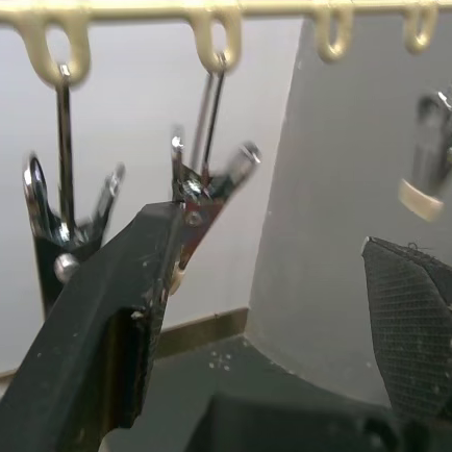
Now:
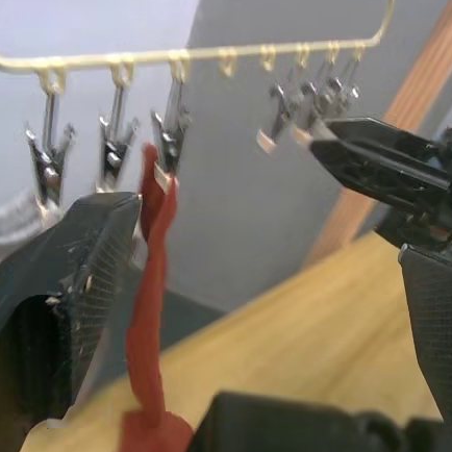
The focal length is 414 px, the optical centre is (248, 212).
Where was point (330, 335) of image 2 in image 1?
out of view
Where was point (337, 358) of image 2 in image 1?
out of view
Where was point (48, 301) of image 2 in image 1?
on the gripper
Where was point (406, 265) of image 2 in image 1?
on the gripper
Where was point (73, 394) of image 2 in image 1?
on the gripper
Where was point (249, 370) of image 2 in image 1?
out of view
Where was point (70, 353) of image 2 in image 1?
on the gripper
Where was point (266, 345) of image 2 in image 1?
out of view
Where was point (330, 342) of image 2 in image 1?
out of view
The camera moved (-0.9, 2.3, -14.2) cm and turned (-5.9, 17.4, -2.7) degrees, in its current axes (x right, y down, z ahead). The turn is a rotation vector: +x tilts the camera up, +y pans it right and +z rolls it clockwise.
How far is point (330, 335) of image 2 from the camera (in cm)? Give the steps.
Match in image 1: out of view, so can't triangulate
Depth ~ 46.8 cm
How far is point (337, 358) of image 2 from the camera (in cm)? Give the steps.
Match in image 1: out of view, so can't triangulate
Depth ~ 44.0 cm
